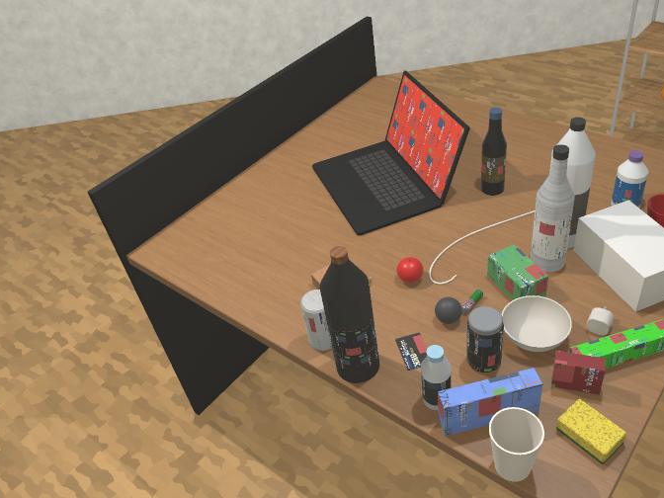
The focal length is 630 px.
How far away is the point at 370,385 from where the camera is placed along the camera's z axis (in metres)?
1.238

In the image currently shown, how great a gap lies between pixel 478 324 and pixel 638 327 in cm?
32.2

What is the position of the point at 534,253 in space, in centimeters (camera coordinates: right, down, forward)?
(44.9, 1.0, 139.3)

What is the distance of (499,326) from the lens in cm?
114.4

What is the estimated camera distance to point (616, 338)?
1184mm

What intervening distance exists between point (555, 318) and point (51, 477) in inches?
63.81

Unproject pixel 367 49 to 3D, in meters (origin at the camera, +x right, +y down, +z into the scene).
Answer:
(0.118, -0.665, 2.113)

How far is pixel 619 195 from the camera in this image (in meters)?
1.490

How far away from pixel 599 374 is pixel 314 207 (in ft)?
2.765

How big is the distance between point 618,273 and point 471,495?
0.824 meters

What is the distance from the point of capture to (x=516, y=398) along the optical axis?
1.099 meters

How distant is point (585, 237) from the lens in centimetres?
137.1

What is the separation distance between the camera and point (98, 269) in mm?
2737

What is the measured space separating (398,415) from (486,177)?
2.293 ft

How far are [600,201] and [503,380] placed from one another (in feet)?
2.227

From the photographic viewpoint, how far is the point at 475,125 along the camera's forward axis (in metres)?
1.880

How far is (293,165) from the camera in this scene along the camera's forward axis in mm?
1850

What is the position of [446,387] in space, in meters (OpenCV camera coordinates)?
(0.206, 0.250, 1.137)
